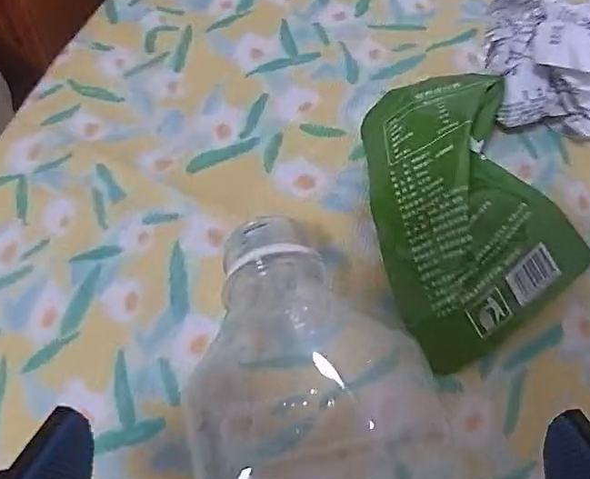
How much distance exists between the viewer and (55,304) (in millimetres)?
180

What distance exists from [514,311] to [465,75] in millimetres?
90

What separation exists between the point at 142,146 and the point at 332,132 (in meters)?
0.074

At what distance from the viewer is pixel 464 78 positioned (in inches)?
7.73

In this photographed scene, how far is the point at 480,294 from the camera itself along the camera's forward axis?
0.543ft

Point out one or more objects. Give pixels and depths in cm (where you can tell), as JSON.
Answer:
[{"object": "crumpled white paper ball", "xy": [555, 56], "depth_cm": 17.4}, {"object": "green wrapper", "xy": [454, 221], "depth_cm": 17.1}, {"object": "clear empty plastic bottle", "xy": [317, 440]}, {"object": "floral-covered nightstand", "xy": [165, 186], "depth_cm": 20.2}]

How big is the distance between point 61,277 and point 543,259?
6.39 inches

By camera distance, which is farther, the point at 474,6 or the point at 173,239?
the point at 474,6

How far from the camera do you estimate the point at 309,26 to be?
0.243 metres

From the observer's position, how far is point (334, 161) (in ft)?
0.689

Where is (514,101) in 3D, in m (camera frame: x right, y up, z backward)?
(0.084, 0.054, -0.199)

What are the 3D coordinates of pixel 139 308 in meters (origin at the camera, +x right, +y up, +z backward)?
(-0.052, -0.023, -0.181)

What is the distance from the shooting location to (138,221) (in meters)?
0.195

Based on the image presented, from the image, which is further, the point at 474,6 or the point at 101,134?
the point at 474,6

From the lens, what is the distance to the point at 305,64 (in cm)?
23.2

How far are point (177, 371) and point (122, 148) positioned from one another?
0.091m

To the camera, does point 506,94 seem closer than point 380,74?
Yes

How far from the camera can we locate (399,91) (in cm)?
21.2
